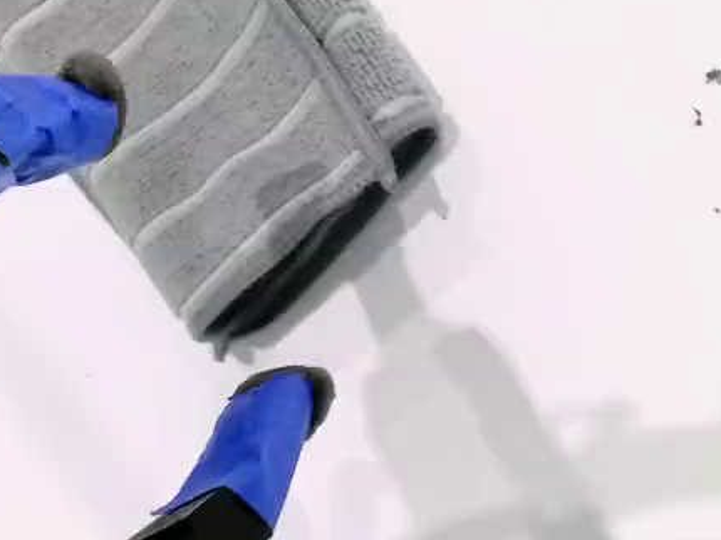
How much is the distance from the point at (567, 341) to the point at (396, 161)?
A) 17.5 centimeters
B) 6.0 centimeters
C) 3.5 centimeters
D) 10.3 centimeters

B)

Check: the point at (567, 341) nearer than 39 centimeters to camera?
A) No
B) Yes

B)

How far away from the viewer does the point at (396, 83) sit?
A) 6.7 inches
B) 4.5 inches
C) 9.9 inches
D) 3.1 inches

A)

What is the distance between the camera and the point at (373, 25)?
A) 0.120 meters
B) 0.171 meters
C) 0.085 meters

B)

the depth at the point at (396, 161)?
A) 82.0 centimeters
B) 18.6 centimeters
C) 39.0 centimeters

B)

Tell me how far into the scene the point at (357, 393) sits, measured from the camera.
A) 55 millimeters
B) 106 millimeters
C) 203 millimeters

C)

